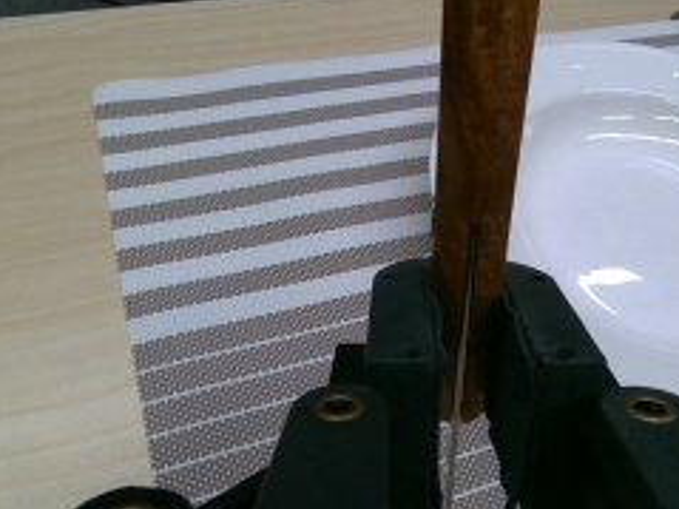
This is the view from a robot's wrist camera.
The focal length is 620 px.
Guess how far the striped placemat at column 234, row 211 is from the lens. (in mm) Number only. 275
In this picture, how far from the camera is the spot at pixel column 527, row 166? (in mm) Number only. 277
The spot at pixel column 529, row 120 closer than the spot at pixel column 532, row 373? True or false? false
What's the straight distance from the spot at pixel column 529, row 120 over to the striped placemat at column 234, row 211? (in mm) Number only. 140
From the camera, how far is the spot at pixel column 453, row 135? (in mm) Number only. 82
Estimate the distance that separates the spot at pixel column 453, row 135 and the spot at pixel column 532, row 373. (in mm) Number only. 33
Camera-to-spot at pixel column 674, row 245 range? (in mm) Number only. 261
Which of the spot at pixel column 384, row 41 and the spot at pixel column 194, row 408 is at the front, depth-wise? spot at pixel column 194, row 408
